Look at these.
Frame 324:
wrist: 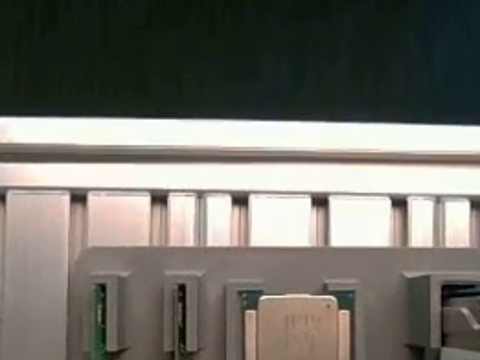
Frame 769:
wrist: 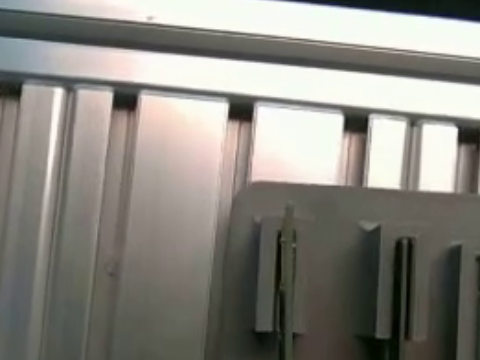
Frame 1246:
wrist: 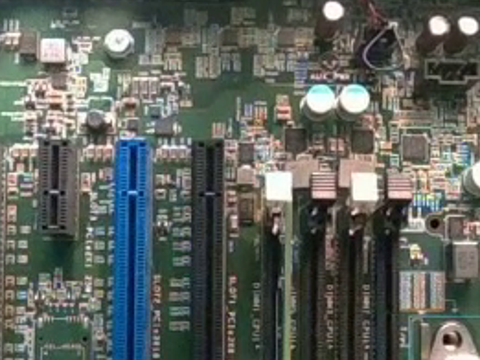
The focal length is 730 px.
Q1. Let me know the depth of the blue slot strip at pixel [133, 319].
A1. About 190 mm

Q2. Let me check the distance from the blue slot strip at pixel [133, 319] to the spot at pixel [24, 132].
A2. About 61 mm

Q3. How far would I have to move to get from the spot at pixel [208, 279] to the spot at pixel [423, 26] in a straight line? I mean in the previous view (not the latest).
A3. About 117 mm

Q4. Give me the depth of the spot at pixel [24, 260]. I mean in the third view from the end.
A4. About 356 mm

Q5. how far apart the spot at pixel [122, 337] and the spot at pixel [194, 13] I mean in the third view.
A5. About 94 mm

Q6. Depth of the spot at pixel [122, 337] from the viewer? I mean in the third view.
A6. About 189 mm

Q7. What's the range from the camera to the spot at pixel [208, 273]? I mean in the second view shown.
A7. About 244 mm

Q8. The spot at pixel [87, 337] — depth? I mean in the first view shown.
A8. About 347 mm

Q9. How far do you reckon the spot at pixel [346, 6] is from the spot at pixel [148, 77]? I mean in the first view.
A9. About 365 mm

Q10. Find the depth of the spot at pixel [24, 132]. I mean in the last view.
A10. About 207 mm

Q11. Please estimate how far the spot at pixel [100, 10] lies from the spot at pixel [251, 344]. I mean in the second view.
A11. About 126 mm

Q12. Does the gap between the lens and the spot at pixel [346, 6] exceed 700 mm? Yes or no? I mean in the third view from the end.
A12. Yes

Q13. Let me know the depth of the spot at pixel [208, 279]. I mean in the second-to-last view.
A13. About 243 mm

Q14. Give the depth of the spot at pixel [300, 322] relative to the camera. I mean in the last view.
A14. About 196 mm

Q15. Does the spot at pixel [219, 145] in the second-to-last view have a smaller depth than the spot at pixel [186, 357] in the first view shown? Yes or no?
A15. Yes

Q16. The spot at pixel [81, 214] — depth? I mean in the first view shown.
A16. About 364 mm

